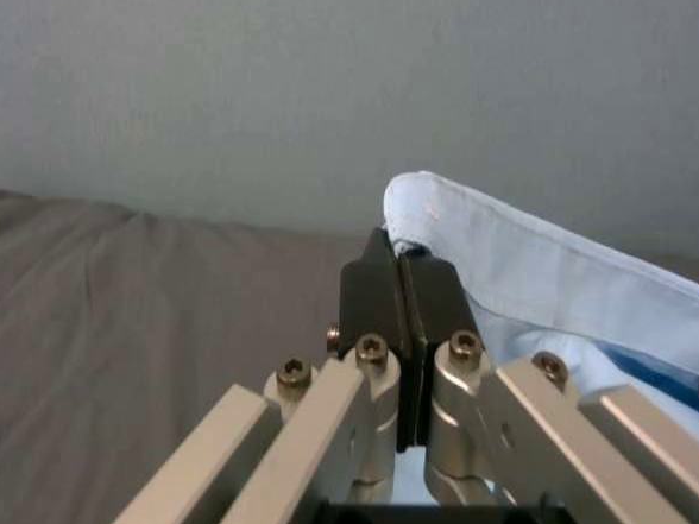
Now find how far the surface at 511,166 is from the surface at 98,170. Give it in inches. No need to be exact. Approximately 19 in
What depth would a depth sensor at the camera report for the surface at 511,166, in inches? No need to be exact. Approximately 18 in
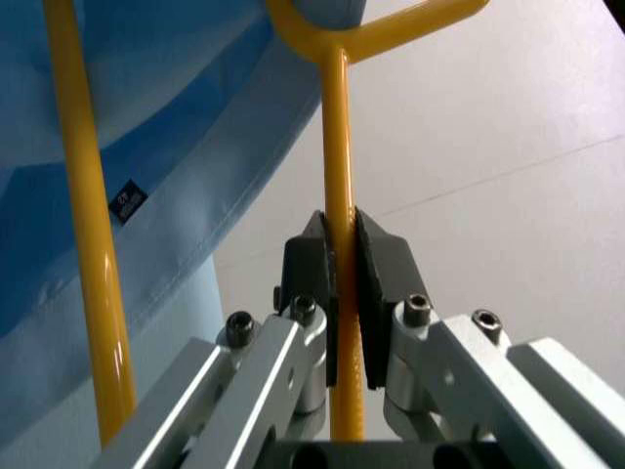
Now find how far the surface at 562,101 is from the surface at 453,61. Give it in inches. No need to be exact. Approximately 12 in
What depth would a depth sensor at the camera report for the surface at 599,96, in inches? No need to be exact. Approximately 36 in
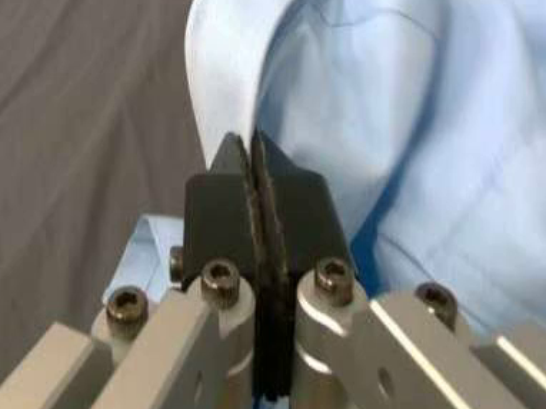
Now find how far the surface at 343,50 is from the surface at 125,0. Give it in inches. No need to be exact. Approximately 14 in
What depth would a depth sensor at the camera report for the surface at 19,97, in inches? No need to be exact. Approximately 16 in
